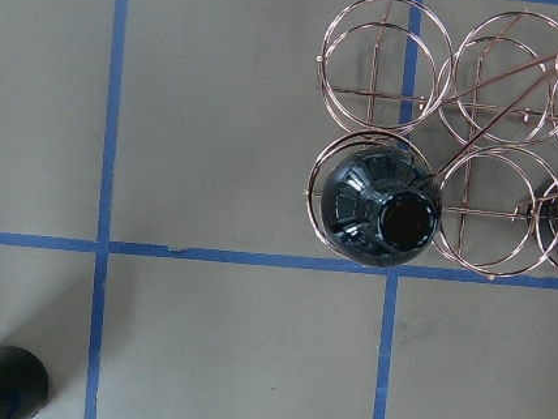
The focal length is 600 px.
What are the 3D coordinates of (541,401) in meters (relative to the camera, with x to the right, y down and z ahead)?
(0.225, 0.164, 0.491)

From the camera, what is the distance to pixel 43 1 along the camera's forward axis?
52.4cm

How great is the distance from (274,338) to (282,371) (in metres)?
0.029

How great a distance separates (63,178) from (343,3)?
0.274 metres

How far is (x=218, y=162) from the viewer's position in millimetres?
513

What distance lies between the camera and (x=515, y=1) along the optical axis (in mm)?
495

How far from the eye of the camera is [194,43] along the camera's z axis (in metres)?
0.514

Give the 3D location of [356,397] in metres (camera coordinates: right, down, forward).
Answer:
(0.066, 0.160, 0.503)

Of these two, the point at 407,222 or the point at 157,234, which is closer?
the point at 407,222

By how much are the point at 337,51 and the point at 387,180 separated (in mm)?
215

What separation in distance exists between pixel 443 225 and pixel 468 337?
0.098m

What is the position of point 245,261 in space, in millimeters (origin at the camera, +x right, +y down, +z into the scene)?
(-28, 44, 511)

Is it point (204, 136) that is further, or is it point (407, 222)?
point (204, 136)

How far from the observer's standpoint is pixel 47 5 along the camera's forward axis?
52.3 centimetres

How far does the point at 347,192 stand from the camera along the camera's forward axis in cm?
34.2

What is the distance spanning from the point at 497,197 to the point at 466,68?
112 millimetres

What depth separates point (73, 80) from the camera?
0.522 metres

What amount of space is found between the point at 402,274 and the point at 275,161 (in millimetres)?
143

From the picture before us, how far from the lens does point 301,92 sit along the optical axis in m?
0.508

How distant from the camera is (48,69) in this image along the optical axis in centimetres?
52.3

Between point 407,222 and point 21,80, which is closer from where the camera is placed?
point 407,222
